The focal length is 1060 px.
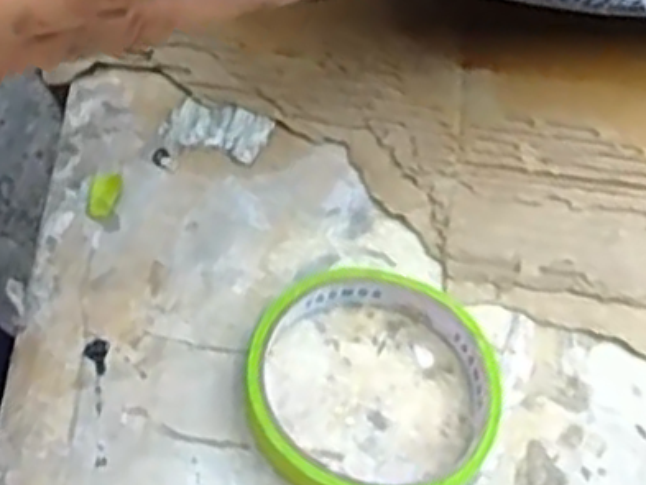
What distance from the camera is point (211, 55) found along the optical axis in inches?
17.29

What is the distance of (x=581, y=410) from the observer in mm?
396

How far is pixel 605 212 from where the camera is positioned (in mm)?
430

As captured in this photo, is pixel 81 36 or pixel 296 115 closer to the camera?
pixel 81 36

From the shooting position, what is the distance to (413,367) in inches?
15.55

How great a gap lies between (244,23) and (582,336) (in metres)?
0.184

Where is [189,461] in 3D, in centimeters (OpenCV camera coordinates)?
(-4.7, 7.6, 36.6)

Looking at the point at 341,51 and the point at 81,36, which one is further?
the point at 341,51

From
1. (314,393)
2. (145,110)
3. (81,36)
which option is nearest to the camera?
(81,36)

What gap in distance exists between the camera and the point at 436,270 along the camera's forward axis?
1.364 feet

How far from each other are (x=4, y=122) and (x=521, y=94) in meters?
0.714

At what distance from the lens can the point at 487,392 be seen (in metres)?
0.380

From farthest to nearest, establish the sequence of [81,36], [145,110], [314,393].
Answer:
1. [145,110]
2. [314,393]
3. [81,36]

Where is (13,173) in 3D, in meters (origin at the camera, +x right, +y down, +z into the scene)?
(-0.303, -0.068, 1.021)

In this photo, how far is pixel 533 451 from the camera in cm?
38.6

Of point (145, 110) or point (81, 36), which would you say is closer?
point (81, 36)

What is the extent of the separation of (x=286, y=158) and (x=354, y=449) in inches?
4.84

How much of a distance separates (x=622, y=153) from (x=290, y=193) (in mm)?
134

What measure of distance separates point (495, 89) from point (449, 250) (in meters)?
0.077

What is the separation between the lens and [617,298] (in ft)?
1.369

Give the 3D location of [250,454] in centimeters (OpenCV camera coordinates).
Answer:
(-2.6, 7.5, 37.1)

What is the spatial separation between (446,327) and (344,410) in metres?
0.048

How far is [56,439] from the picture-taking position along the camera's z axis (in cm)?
36.2
